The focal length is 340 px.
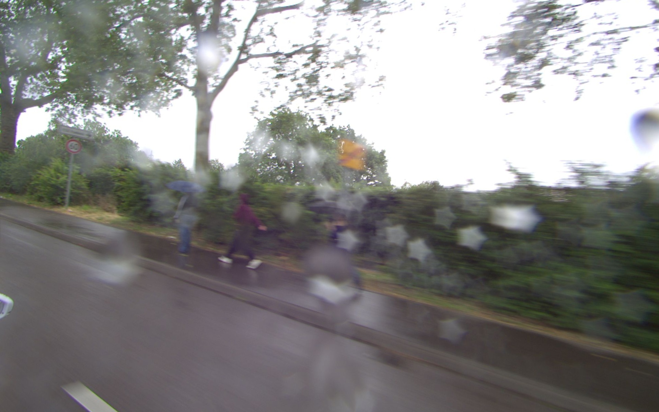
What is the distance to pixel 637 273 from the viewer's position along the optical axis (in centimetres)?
508

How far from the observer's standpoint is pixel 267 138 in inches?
1938

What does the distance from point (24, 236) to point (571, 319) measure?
12202 millimetres

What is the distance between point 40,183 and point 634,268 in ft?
71.2

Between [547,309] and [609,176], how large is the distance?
7.52 feet

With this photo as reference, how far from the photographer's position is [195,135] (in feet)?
35.3

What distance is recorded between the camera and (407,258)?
7846 mm

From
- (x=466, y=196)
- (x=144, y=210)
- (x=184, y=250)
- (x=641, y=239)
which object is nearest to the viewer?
(x=641, y=239)

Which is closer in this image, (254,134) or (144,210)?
(144,210)

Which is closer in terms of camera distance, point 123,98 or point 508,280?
point 508,280

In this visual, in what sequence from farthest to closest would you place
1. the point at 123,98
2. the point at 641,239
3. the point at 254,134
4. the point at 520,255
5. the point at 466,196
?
the point at 254,134
the point at 123,98
the point at 466,196
the point at 520,255
the point at 641,239

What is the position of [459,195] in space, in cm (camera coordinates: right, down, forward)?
(252, -38, 665)

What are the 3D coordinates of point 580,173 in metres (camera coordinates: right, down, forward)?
(4.72, -0.75, 6.42)

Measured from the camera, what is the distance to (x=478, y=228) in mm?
6665

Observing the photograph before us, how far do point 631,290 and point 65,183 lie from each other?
65.4ft

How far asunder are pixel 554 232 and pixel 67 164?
853 inches

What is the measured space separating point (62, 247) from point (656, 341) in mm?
11517

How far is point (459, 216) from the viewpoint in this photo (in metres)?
6.54

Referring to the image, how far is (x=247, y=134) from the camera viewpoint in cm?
4760

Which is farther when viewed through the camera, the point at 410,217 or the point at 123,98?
the point at 123,98

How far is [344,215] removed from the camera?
6.60 metres

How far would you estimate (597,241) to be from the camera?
17.3ft

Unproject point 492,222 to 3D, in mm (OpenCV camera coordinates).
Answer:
(2875, 135, 6033)
